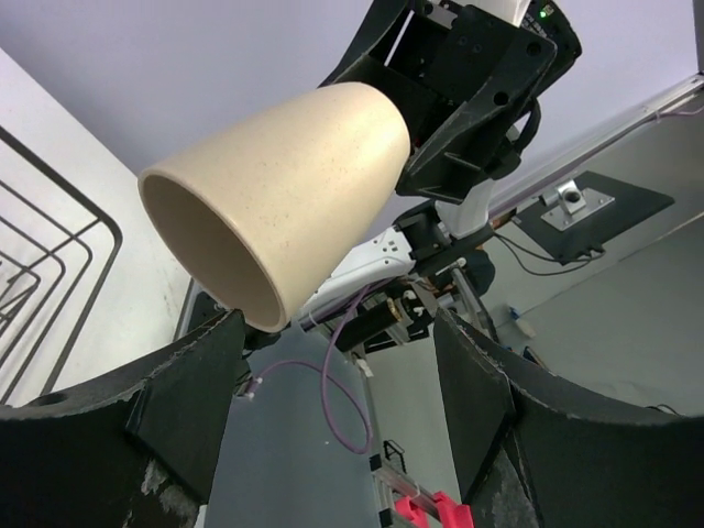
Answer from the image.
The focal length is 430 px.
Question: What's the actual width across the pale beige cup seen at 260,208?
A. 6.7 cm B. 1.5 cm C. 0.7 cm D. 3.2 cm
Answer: A

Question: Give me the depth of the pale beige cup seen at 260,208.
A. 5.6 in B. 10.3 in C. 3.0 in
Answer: A

